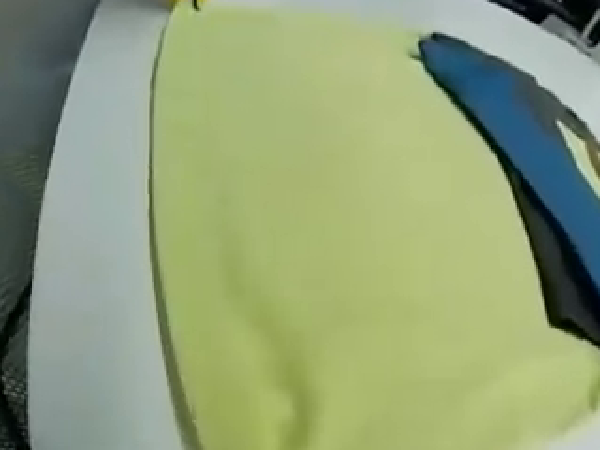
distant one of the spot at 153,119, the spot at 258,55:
the spot at 258,55
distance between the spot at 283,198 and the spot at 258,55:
0.136 m
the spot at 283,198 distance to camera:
0.182 m
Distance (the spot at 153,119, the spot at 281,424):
0.166 m
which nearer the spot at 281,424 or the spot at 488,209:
the spot at 281,424
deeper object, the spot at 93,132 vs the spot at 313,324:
the spot at 93,132
